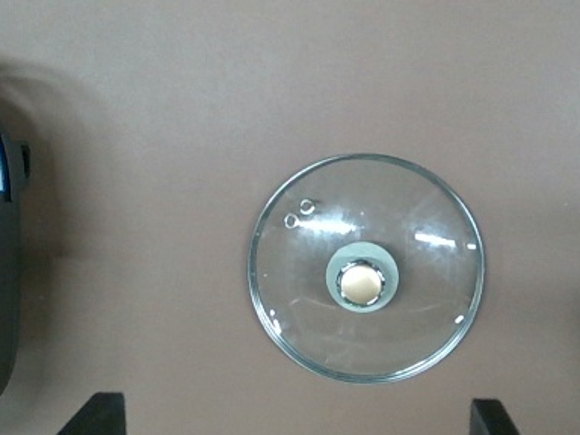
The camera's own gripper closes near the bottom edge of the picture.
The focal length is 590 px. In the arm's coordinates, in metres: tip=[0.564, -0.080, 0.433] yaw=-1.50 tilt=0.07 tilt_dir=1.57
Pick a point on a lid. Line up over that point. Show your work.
Lid: at (366, 269)
Spot straight below the gripper: (356, 233)
Offset right in the picture ≈ 0.011 m
Offset up in the picture ≈ -0.030 m
Picture right, in the arm's axes = (cos(yaw), sin(yaw)) = (cos(-1.50), sin(-1.50)) = (0.071, -0.997)
Picture up, in the arm's axes = (-sin(yaw), cos(yaw)) = (0.997, 0.071)
Move = offset right · picture right + offset up · picture up = 0.011 · (0.071, -0.997) + (-0.030) · (0.997, 0.071) = (-0.029, -0.013) m
Target = tip + move = (0.564, -0.080) + (-0.029, -0.013) = (0.535, -0.093) m
Length of the move = √((-0.029)² + (-0.013)²) = 0.032 m
Lined up already (within 0.02 m)? 0.032 ≥ 0.02, so no
